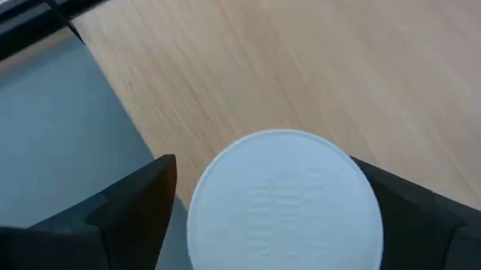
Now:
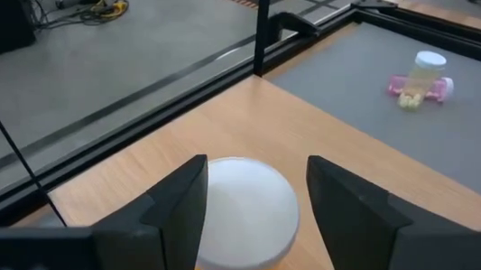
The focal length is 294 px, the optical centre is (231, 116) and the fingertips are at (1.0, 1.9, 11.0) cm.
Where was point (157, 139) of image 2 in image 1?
out of view
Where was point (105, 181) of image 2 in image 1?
[139, 15]
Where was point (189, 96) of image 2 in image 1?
out of view
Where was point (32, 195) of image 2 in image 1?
[45, 17]
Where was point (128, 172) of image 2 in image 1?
[170, 6]
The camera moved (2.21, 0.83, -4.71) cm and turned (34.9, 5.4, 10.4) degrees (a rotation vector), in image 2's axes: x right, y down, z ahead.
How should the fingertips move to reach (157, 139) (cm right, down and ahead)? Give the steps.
In image 1: out of view, so can't triangulate
Depth by eye: about 22.0 cm
Right of the camera = (x - centre x) * depth / focal length = (157 - 231) * 22.0 / 294 = -5.5 cm
Down from the camera = (y - centre y) * depth / focal length = (139 - 116) * 22.0 / 294 = 1.7 cm
Offset = (right, down, depth) - fingertips = (-5.5, 1.7, 22.0) - (1.0, 1.9, 11.0) = (-6.5, -0.2, 11.0) cm
Between the fingers? no
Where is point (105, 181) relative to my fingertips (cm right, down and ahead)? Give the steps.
In image 1: (139, 15)
Lens distortion: small
Without the rotation = (139, 15) rotated by (-34.9, -5.4, -10.4) degrees = (106, 221)
Shift in y = 221 - 181 = 40 px
Pixels from centre = 221 - 116 = 105 px
Depth = (focal length * move down - pixels from centre * move ahead) / shift = (294 * 0.83 - 105 * (-4.71)) / 40 = (244.02 - (-494.55)) / 40 = 738.57 / 40 = 18.5 cm
Right of the camera = (x - centre x) * depth / focal length = (105 - 231) * 18.5 / 294 = -7.9 cm
Down from the camera = (y - centre y) * depth / focal length = (181 - 116) * 18.5 / 294 = 4.1 cm
Offset = (right, down, depth) - fingertips = (-7.9, 4.1, 18.5) - (1.0, 1.9, 11.0) = (-8.9, 2.2, 7.5) cm
Between the fingers? no
